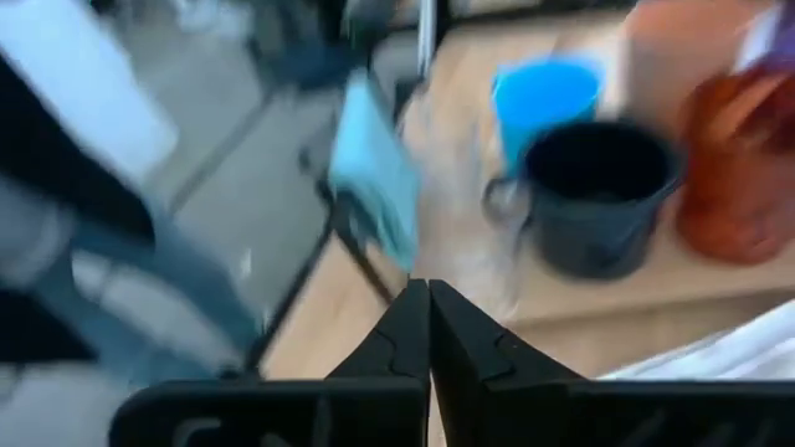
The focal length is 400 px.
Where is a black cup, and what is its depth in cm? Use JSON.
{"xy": [603, 168], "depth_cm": 30.0}
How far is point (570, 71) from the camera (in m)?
0.340
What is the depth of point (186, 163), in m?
2.462
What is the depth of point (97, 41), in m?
2.366
